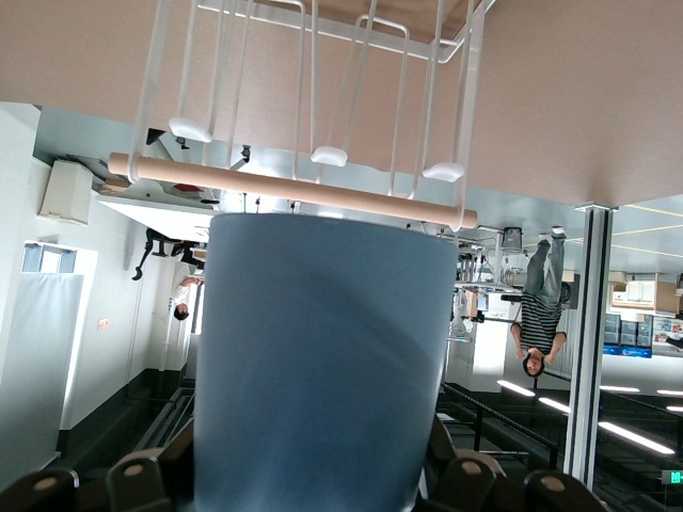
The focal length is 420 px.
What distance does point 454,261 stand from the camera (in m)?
0.113

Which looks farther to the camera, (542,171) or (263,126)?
(542,171)

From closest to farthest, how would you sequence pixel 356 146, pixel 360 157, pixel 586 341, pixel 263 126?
pixel 263 126 → pixel 356 146 → pixel 360 157 → pixel 586 341

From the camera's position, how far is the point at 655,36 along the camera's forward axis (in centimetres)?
33.0

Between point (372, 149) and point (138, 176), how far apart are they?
0.461m

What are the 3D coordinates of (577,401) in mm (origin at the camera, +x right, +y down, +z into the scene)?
(489, 296, 860)

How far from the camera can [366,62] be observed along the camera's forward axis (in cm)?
40.1

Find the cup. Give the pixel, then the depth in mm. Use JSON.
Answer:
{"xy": [320, 363], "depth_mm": 93}

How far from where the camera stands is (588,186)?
2.399 feet

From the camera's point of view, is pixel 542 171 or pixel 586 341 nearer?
pixel 542 171

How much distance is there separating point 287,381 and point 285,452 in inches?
0.67

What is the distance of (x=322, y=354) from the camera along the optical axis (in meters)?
0.093

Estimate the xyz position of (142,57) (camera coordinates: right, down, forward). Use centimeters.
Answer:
(-22.4, -22.6, 45.4)

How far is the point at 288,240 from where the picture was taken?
92 millimetres

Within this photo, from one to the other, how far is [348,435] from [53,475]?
0.075m

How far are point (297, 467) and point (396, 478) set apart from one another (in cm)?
2.7

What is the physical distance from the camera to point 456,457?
116 millimetres

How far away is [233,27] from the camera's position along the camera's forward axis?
0.372m
